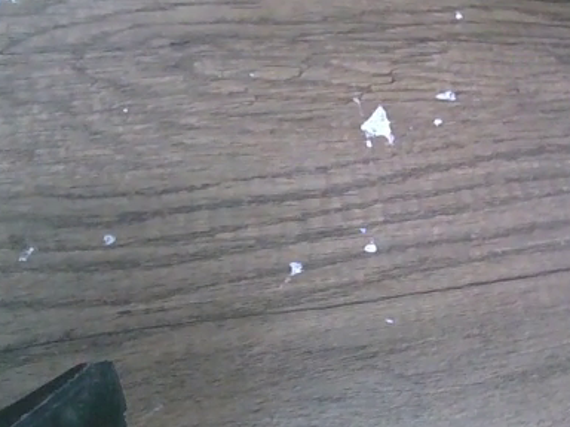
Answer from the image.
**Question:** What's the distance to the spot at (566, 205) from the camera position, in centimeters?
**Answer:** 26.8 cm from the camera.

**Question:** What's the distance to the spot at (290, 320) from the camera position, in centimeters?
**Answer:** 22.1 cm from the camera.

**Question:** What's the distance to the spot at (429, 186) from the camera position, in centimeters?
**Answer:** 25.5 cm from the camera.

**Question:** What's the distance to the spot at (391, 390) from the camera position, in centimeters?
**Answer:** 22.0 cm from the camera.

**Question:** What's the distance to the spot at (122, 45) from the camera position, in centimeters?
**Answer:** 24.6 cm from the camera.

